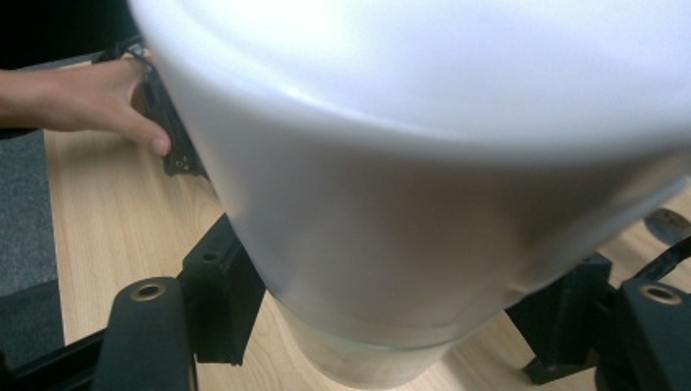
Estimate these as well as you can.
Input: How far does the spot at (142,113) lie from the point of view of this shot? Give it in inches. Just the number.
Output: 12.3
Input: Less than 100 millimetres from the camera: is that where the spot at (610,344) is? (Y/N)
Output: Y
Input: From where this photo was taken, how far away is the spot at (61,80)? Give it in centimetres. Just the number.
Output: 29.3
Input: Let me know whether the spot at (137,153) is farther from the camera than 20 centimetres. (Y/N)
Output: Y
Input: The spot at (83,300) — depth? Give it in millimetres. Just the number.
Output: 271
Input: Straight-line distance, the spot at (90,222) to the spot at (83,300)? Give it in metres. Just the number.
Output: 0.077
